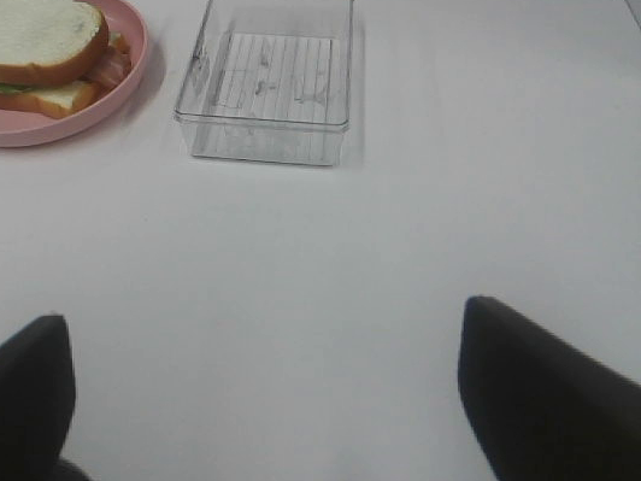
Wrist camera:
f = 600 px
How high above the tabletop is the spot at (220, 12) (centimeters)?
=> 2.2 cm.
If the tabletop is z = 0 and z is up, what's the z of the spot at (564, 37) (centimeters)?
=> 0.0 cm.
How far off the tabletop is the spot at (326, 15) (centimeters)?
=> 2.1 cm.
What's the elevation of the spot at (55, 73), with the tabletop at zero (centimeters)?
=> 4.6 cm.
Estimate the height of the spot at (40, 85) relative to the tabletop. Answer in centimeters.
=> 2.7 cm.
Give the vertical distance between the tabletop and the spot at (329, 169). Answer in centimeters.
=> 0.0 cm.
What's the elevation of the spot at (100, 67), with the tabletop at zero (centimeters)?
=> 2.9 cm.
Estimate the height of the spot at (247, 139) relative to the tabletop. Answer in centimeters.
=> 2.1 cm.
